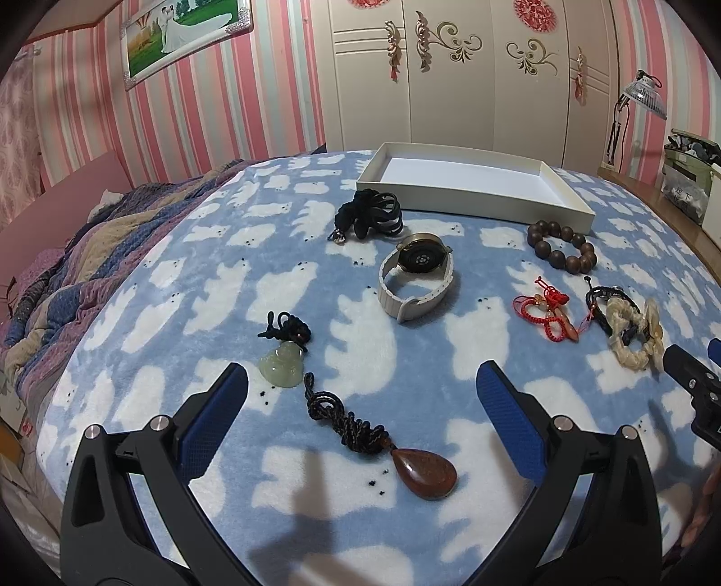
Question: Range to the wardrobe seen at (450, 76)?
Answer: 903 millimeters.

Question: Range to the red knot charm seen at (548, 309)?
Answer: 196 millimeters.

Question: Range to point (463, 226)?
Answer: 302 millimeters.

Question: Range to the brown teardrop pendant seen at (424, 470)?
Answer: 114 millimeters.

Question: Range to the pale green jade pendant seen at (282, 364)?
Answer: 174 millimeters.

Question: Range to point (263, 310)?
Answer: 220 millimeters.

